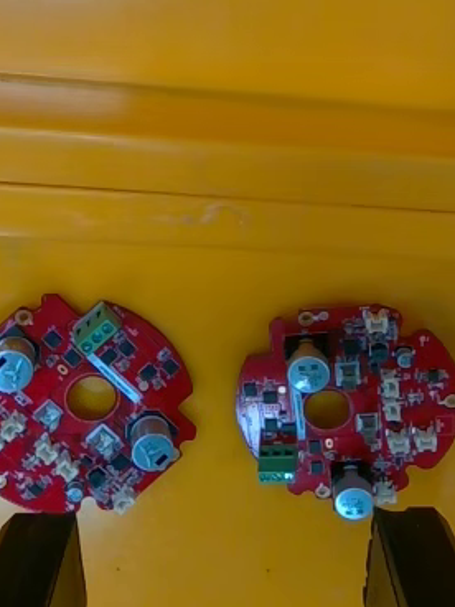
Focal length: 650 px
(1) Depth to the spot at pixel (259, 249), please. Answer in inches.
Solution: 7.1 in or so.
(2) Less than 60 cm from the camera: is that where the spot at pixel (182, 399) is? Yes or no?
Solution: Yes.
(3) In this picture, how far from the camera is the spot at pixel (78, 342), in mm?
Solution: 250 mm or so.
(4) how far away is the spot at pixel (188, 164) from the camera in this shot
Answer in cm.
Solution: I'd estimate 16.9 cm.
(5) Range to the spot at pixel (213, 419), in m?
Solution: Depth: 0.279 m.
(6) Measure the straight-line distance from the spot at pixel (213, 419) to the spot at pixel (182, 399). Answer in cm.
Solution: Just about 1.8 cm.
